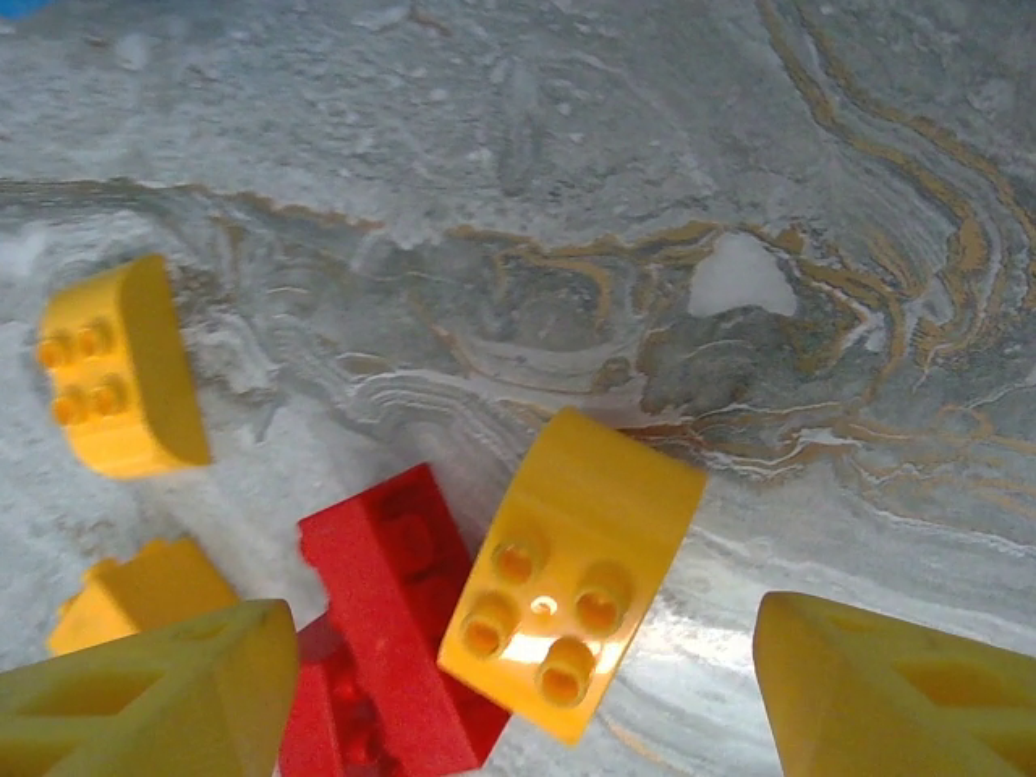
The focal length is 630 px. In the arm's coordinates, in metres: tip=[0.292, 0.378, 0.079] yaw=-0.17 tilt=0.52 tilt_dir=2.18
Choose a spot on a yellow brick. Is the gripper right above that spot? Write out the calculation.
Yellow brick: pixel (570, 570)
Where the gripper would land: (570, 577)
Offset right in the image ≈ 0.000 m
Offset up in the image ≈ 0.001 m
Image right, in the arm's axes = (cos(yaw), sin(yaw)) = (cos(-0.17), sin(-0.17)) = (0.986, -0.169)
Image up, in the arm's axes = (-sin(yaw), cos(yaw)) = (0.169, 0.986)
Move = offset right × image right + offset up × image up = 0.000 × (0.986, -0.169) + 0.001 × (0.169, 0.986) = (0.000, 0.001) m
Target = tip + move = (0.292, 0.378) + (0.000, 0.001) = (0.292, 0.379) m
Distance to move = √(0.000² + 0.001²) = 0.001 m
Lined up (within 0.02 m)? 0.001 < 0.02, so yes
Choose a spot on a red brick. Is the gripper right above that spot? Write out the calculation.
Red brick: pixel (399, 622)
Where the gripper would land: (570, 577)
Offset right in the image ≈ -0.041 m
Offset up in the image ≈ -0.017 m
Image right, in the arm's axes = (cos(yaw), sin(yaw)) = (cos(-0.17), sin(-0.17)) = (0.986, -0.169)
Image up, in the arm's axes = (-sin(yaw), cos(yaw)) = (0.169, 0.986)
Move = offset right × image right + offset up × image up = -0.041 × (0.986, -0.169) + (-0.017) × (0.169, 0.986) = (-0.043, -0.010) m
Target = tip + move = (0.292, 0.378) + (-0.043, -0.010) = (0.249, 0.368) m
Distance to move = √((-0.043)² + (-0.010)²) = 0.044 m
Lined up (within 0.02 m)? 0.044 ≥ 0.02, so no
